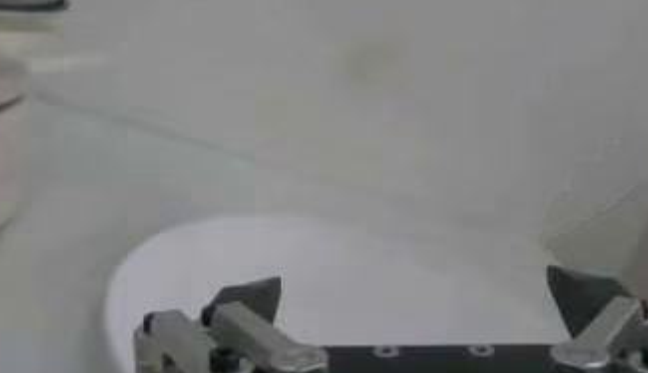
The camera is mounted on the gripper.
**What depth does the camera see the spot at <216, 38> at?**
71.7 cm.

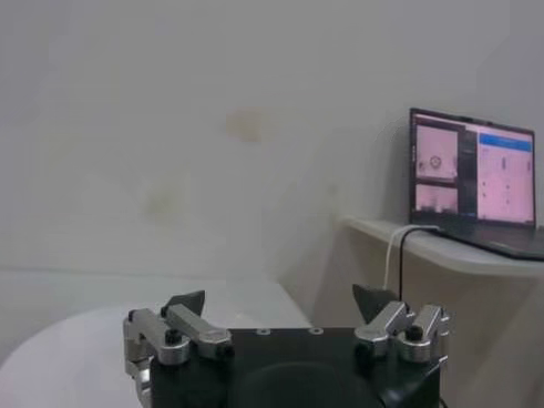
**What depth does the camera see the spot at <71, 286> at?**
61.7 cm.

